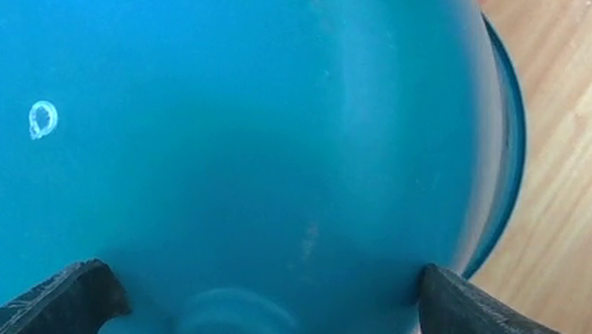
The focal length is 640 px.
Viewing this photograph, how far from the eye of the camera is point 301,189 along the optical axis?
0.134 m

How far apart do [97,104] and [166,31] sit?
24 mm

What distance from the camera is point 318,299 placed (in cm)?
13.6

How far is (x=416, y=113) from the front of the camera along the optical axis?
0.449 ft

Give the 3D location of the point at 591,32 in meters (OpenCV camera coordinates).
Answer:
(0.164, -0.074, 0.365)

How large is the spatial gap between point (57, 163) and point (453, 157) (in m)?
0.093

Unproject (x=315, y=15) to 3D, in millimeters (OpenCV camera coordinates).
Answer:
(4, -31, 133)

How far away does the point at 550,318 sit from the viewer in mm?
371

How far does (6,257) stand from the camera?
0.512 feet

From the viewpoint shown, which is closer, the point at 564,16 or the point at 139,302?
the point at 139,302

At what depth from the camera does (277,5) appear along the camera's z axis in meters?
0.134

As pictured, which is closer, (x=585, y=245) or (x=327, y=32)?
(x=327, y=32)

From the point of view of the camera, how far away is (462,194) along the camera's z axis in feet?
0.483

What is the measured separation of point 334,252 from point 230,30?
5.2cm

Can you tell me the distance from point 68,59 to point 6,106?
21 mm

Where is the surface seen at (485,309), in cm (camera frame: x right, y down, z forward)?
(3.4, 2.6, 11.4)

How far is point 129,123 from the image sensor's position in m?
0.144

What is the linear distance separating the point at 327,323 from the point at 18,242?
0.080m

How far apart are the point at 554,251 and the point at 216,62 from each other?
11.62 inches

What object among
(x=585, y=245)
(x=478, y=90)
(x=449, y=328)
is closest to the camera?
(x=449, y=328)

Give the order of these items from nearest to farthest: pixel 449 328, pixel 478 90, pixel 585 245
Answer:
pixel 449 328
pixel 478 90
pixel 585 245

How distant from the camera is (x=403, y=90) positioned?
5.32 inches

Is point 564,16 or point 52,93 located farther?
point 564,16
